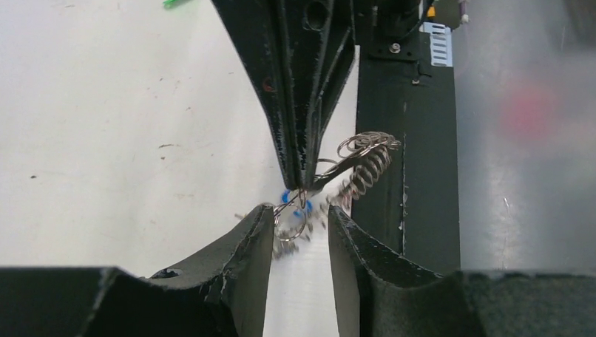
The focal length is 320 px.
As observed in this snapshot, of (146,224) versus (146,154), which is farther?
(146,154)

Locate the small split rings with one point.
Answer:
[368, 171]

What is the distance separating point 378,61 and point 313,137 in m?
0.330

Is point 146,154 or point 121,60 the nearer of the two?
point 146,154

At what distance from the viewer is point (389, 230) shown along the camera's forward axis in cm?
36.8

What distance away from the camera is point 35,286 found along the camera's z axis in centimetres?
3.3

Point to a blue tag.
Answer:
(285,197)

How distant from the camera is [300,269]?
0.354 m

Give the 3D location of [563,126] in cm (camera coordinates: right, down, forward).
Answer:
(34.5, -5.4, 40.8)

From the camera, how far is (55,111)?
411mm

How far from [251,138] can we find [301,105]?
0.899 ft

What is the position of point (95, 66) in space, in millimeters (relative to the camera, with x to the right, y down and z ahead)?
(-270, -135, 430)

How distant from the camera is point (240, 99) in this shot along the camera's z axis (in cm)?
41.5

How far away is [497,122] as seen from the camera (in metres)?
0.409

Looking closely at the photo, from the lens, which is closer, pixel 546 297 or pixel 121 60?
pixel 546 297

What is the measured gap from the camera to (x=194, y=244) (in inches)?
14.22

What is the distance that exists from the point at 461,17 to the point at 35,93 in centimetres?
58.8

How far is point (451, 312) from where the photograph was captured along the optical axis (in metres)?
0.032

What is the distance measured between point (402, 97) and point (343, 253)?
368 millimetres
